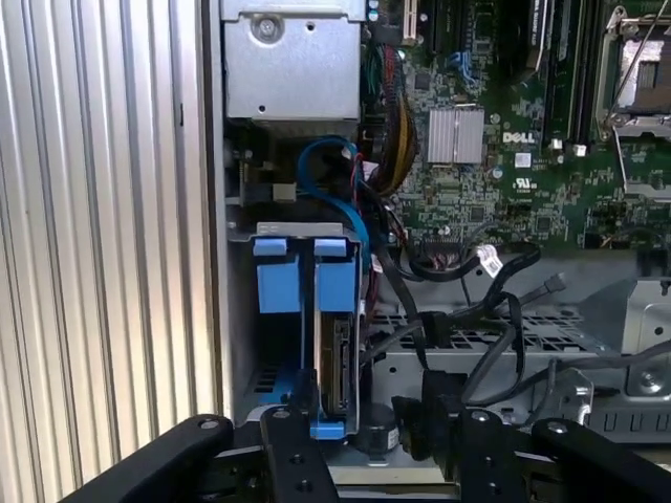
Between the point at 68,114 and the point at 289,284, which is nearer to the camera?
the point at 289,284

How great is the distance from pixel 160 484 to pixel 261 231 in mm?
142

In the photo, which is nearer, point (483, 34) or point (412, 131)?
point (412, 131)

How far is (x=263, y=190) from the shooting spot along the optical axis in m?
0.227

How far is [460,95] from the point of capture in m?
0.330

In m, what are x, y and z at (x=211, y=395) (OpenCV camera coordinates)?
(-0.119, 0.132, 0.392)

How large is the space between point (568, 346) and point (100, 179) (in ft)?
1.320

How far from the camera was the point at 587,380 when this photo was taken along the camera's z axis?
0.751 feet

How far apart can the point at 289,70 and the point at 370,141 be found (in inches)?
5.71

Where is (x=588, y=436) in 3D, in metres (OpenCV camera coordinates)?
(0.062, 0.044, 0.100)

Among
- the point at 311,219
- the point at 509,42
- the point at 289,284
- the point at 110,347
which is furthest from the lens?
the point at 110,347

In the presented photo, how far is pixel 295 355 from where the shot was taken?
32.7 centimetres

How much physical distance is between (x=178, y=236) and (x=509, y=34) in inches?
12.09

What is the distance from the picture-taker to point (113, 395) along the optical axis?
1.296ft

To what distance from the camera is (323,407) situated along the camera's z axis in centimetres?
23.5

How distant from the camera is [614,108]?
0.331 metres

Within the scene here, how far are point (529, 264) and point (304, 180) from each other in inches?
8.21

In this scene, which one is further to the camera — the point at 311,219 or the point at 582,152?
the point at 582,152

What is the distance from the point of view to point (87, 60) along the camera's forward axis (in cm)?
34.2

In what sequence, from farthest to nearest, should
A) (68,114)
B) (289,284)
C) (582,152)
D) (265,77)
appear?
(68,114)
(582,152)
(289,284)
(265,77)

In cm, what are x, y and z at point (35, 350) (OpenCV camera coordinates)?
(-28.3, 8.8, 38.5)

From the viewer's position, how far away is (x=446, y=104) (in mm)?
331

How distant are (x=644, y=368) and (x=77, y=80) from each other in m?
0.493
